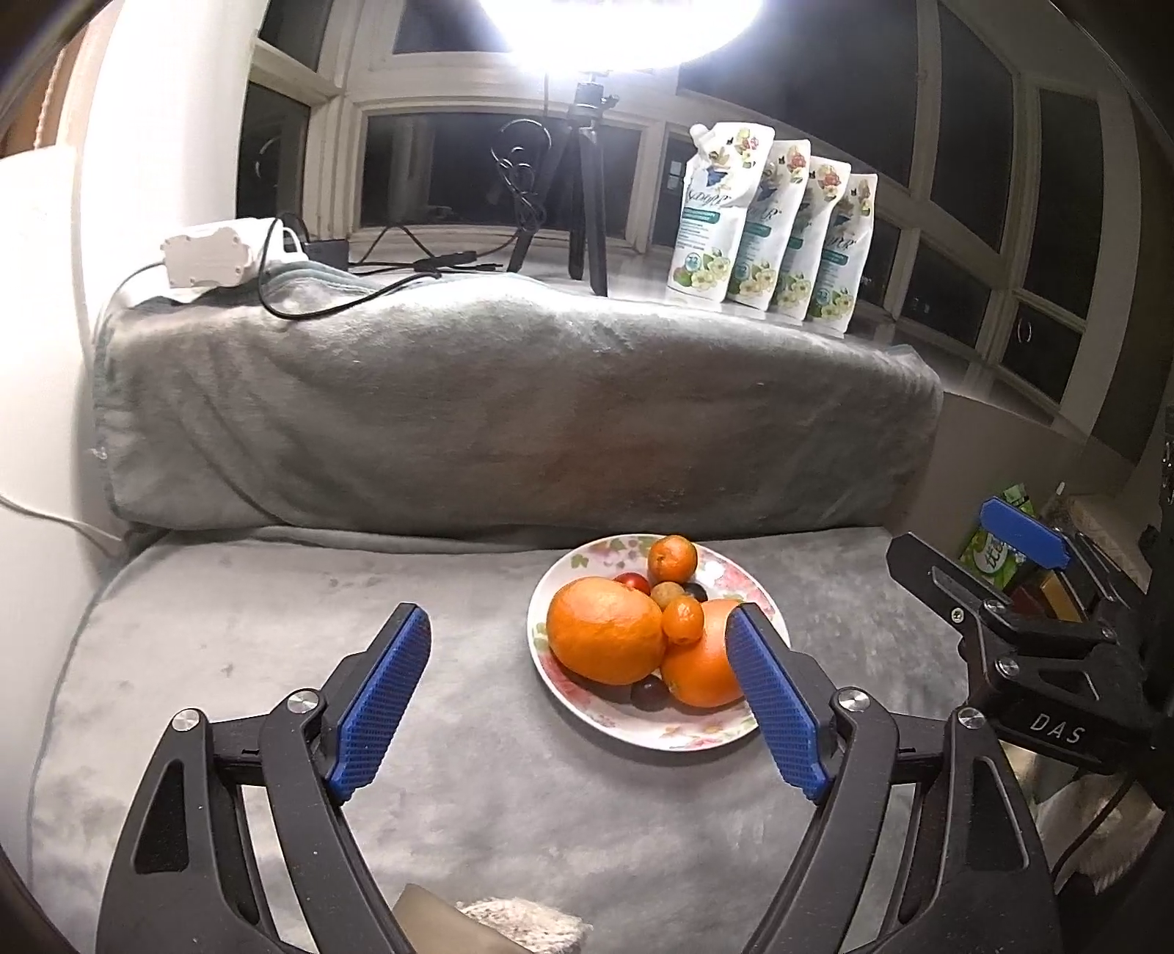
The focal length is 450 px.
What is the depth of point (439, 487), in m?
0.322
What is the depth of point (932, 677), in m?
0.274
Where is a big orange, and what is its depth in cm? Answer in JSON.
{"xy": [605, 634], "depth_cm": 22.5}
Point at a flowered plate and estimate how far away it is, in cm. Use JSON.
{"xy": [679, 726], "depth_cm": 23.2}
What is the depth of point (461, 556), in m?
0.351
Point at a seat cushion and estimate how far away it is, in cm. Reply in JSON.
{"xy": [495, 793], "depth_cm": 20.2}
